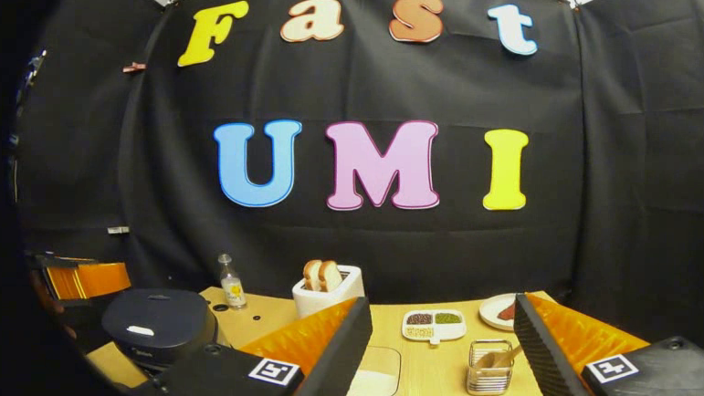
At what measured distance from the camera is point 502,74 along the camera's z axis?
90.8cm

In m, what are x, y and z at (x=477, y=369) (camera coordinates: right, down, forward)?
(0.174, 0.335, 0.378)

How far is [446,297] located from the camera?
36.80 inches

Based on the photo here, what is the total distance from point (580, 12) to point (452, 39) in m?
0.841

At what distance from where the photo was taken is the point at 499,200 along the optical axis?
91.0 centimetres

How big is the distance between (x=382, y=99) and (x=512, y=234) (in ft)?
2.315

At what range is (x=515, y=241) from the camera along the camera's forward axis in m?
0.913

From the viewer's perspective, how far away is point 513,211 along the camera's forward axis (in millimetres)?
910

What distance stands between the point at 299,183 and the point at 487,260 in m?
0.700

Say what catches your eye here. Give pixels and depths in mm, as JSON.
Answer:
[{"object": "chopstick holder", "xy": [488, 369], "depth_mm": 367}]

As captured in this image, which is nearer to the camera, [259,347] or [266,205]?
[259,347]

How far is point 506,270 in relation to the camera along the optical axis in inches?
36.20

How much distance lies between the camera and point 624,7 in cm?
58.8

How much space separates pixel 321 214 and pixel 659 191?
1171 mm

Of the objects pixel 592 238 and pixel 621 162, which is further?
pixel 592 238

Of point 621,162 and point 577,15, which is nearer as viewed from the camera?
point 621,162

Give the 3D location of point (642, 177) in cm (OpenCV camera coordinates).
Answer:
(99.6, -5.3, 64.5)

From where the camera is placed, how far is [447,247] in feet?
3.031
